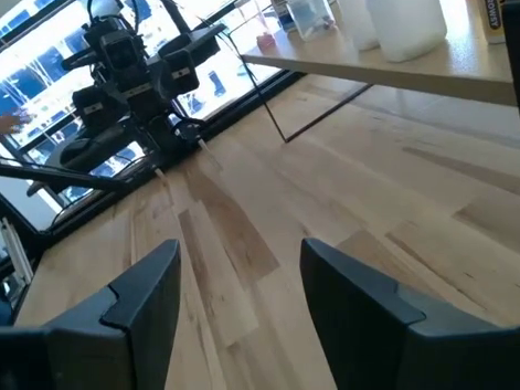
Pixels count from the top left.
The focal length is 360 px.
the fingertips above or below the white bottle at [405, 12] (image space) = below
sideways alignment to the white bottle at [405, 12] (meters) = right by 0.094
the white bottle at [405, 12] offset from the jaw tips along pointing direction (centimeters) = 11.7
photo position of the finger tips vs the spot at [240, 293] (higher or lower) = higher
